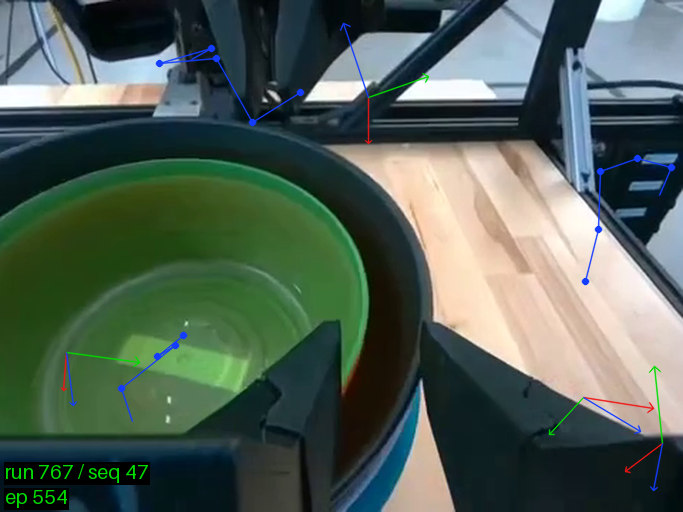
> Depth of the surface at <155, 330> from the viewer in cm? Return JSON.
{"answer_cm": 16.3}
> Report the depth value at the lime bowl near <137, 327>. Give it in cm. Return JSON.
{"answer_cm": 16.3}
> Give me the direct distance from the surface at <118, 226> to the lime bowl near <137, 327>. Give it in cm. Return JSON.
{"answer_cm": 3.8}
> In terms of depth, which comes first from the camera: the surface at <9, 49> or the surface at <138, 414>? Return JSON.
{"answer": "surface at <138, 414>"}
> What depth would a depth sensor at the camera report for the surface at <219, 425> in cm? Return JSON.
{"answer_cm": 6.0}
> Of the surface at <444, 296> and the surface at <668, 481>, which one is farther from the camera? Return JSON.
{"answer": "surface at <444, 296>"}
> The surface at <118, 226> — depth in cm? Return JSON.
{"answer_cm": 16.7}
